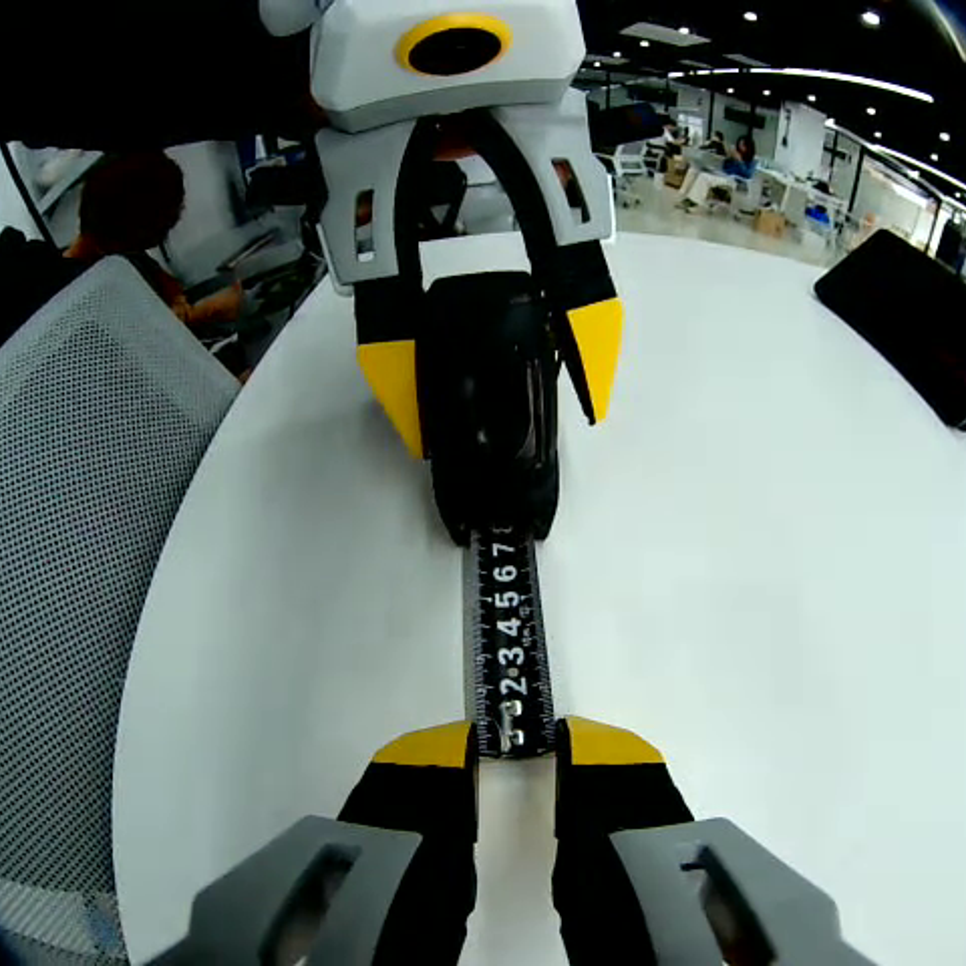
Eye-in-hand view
Does the black tape measure at pixel [506, 622] measure less than 0.01 meters from side to side?
No.
What's the depth of the black tape measure at pixel [506, 622] in this frame? Give it in meters.
0.134
